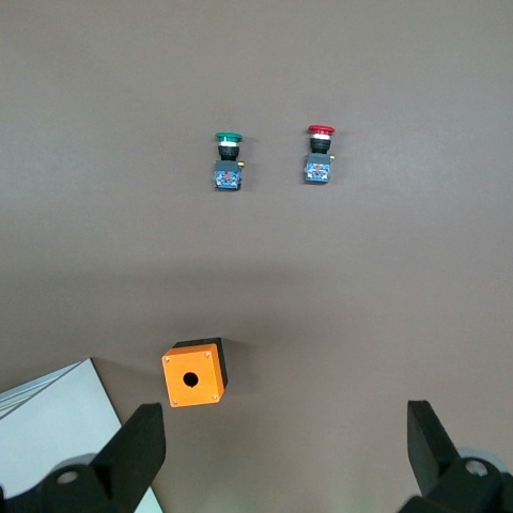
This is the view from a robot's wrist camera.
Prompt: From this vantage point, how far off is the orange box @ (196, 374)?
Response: 59 cm.

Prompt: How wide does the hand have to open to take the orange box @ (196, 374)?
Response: 9 cm.

